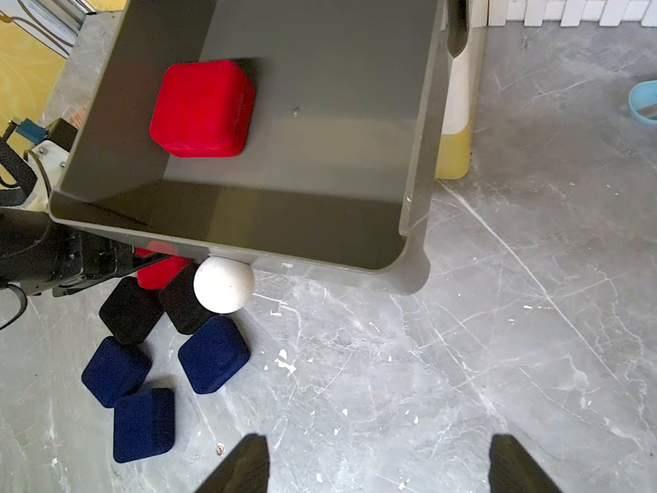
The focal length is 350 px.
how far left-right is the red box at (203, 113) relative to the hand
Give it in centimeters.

10.7 centimetres to the left.

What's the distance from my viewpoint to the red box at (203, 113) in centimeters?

21.5 centimetres.

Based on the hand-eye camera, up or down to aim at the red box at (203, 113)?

Up.

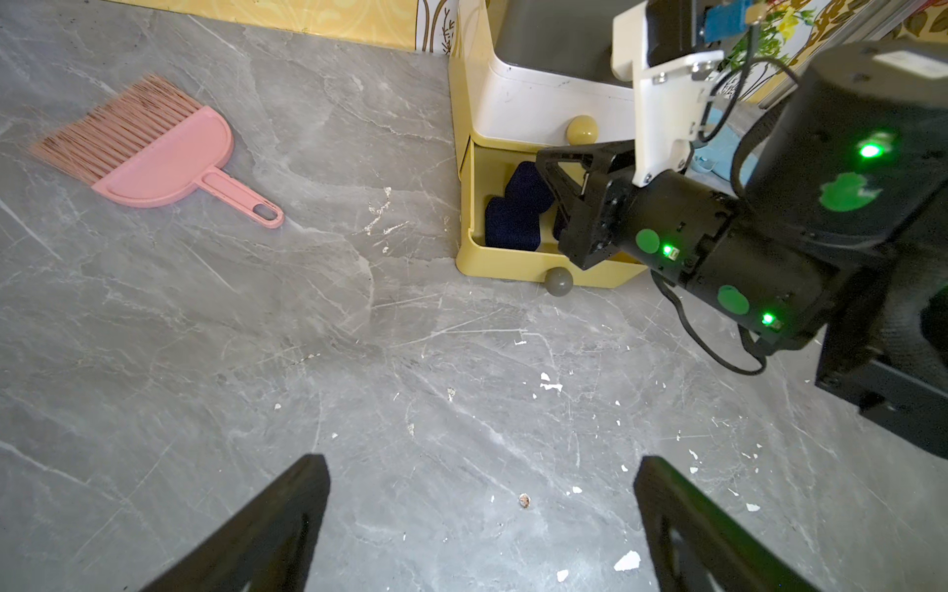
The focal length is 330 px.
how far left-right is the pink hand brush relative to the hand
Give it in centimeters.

30.7 centimetres to the left.

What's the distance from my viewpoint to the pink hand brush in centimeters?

31.0 centimetres.

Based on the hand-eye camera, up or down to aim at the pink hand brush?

Up.

